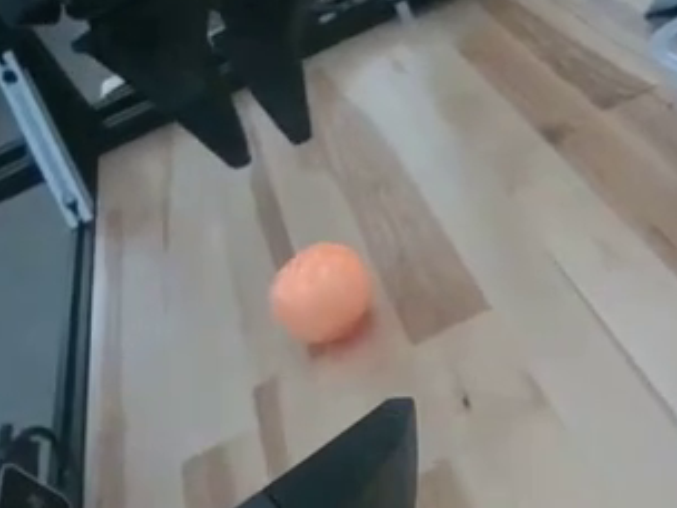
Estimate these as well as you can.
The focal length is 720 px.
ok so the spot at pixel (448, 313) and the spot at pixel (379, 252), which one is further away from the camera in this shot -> The spot at pixel (379, 252).
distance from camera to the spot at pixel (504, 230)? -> 41.2 cm.
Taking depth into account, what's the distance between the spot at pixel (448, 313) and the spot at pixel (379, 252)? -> 7.7 cm.
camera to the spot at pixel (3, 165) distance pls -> 73.7 cm.
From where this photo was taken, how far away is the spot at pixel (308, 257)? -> 39.1 cm.
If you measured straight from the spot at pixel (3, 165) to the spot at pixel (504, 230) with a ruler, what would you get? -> 51.5 cm.
